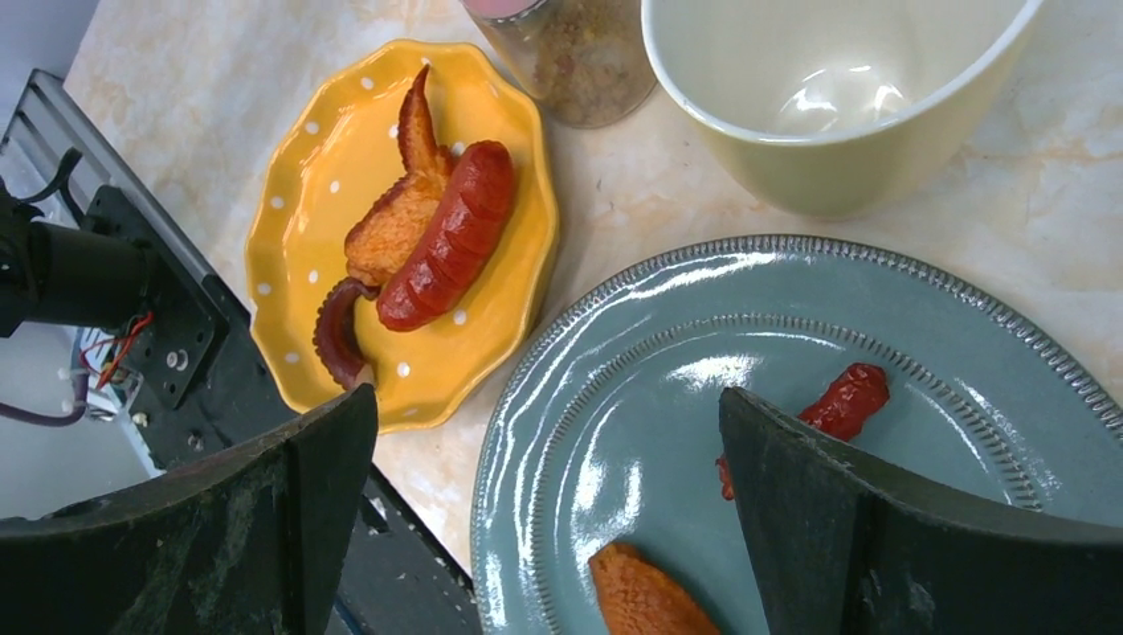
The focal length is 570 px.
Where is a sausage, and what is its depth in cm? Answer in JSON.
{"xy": [427, 287], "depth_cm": 24.6}
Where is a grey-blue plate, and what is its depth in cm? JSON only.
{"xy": [750, 311], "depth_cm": 20.3}
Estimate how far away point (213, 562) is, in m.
0.078
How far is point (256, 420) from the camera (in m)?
0.333
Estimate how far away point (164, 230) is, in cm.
40.1
